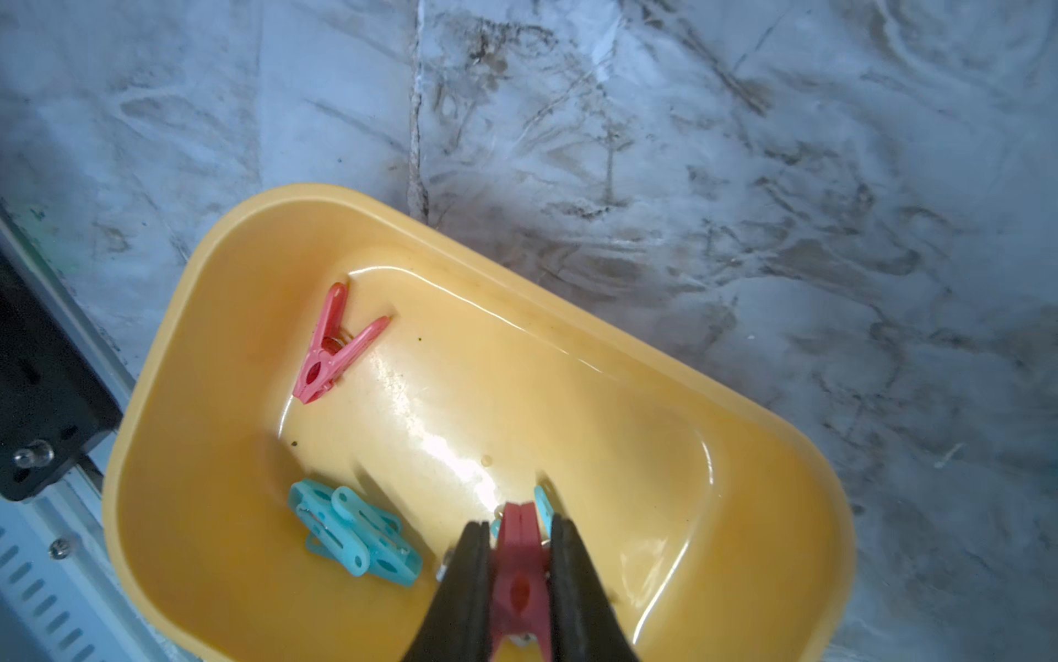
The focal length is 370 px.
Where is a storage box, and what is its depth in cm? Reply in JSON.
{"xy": [172, 459], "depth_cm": 14.6}
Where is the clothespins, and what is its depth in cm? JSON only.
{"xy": [329, 356], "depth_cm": 17.7}
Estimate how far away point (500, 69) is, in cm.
18.2
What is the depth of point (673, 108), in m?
0.180
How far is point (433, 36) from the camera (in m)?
0.183
